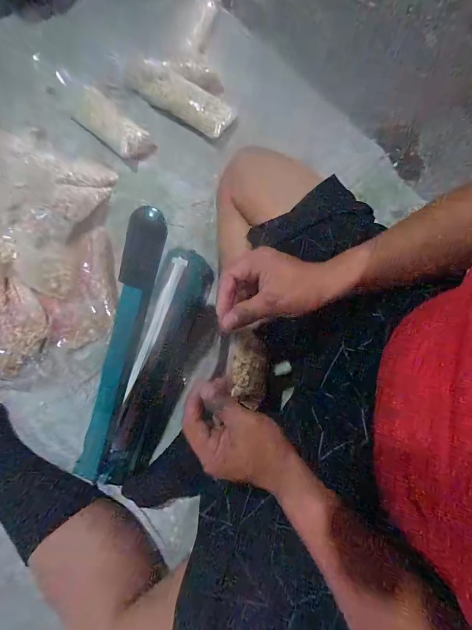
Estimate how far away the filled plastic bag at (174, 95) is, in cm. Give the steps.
Edges: (130, 67), (228, 128)
Actual span ≈ 25.2 cm
Span in the image = sqrt((228 - 130)^2 + (128 - 67)^2) = 115 px
Focal length ≈ 310 px
Depth = focal length * actual span / span in the image = 310 * 25.2 / 115 = 67.9 cm
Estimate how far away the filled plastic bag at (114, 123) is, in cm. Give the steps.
Edges: (81, 95), (153, 153)
Actual span ≈ 19.5 cm
Span in the image = sqrt((153 - 81)^2 + (153 - 95)^2) = 92 px
Depth = focal length * actual span / span in the image = 310 * 19.5 / 92 = 65.7 cm
